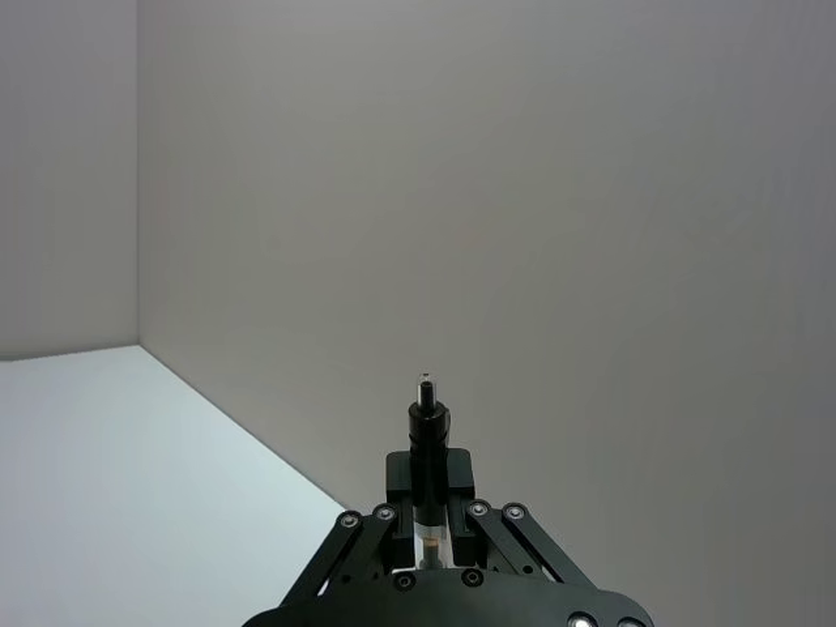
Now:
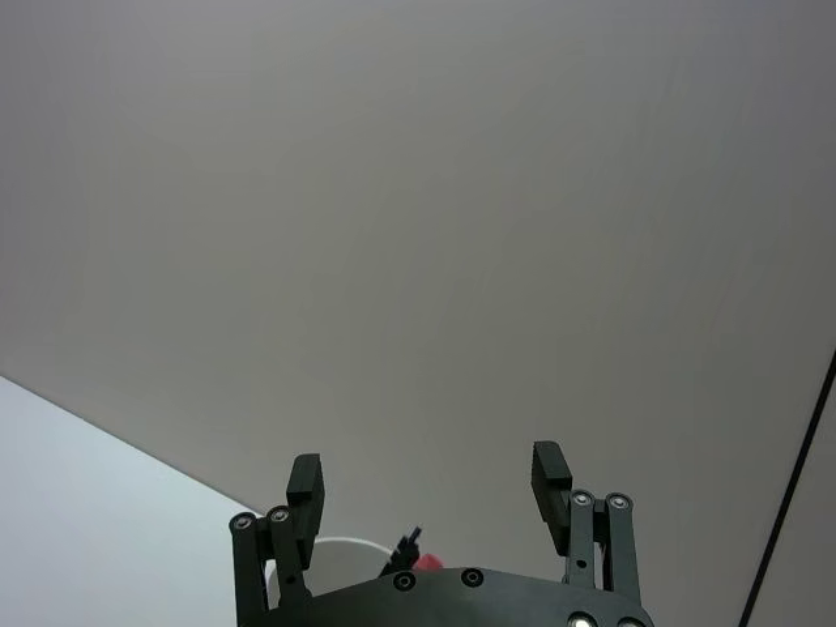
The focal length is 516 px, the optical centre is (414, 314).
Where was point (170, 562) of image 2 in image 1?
[278, 574]
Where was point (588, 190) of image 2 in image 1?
[802, 169]
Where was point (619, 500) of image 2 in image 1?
on the gripper
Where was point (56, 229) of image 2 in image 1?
[204, 230]
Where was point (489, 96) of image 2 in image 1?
[654, 52]
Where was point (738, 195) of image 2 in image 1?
out of view
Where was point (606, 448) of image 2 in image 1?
[817, 533]
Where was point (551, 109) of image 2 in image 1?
[747, 59]
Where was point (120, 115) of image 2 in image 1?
[256, 117]
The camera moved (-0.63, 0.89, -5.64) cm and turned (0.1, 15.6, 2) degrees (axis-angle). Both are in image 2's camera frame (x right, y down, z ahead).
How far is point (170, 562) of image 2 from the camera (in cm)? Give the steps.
Match in image 1: (278, 574)
Lens distortion: small
With the camera's turn undone = (278, 574) rotated by (-0.1, -15.6, -2) degrees = (122, 614)
Disparity in y = 614 − 562 = 52 px
Pixels from centre = 614 − 314 = 300 px
Depth = (focal length × move down − pixels from centre × move ahead) / disparity = (516 × 0.89 − 300 × (-5.64)) / 52 = (459.24 − (-1692)) / 52 = 2151.24 / 52 = 41.4 cm
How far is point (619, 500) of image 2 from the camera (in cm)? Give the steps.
Match in image 1: it moves with the camera, so can't triangulate
Depth by eye ≈ 13.2 cm
